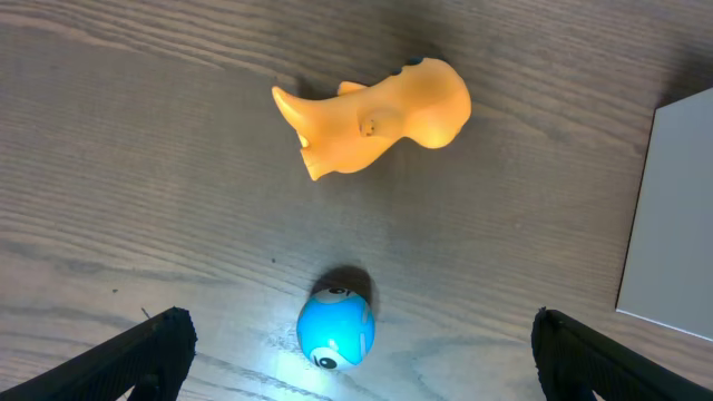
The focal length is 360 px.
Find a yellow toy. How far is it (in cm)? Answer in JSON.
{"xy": [414, 106], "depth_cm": 26.2}
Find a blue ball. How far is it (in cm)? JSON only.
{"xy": [335, 322], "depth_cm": 25.2}
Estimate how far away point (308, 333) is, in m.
0.255
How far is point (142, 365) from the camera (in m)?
0.074
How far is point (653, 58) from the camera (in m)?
0.329
